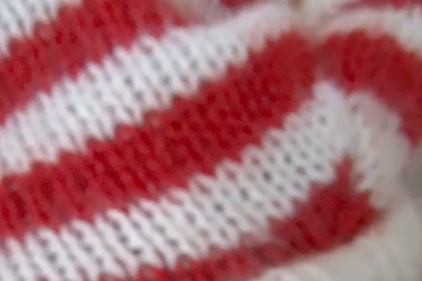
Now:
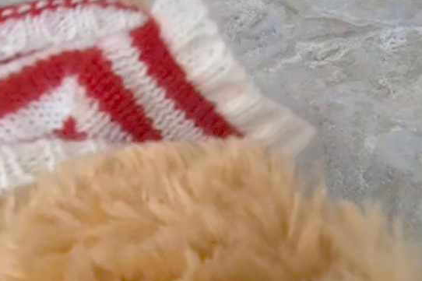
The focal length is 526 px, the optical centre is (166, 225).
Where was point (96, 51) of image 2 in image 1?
moved
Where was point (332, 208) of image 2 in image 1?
moved
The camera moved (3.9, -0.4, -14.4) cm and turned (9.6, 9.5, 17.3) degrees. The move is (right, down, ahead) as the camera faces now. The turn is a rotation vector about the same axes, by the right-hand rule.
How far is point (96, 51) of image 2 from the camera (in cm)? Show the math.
In image 1: it moved, so can't triangulate
Depth by eye ≈ 14.2 cm
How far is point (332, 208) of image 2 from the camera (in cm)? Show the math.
In image 1: it moved, so can't triangulate
Depth by eye ≈ 8.7 cm
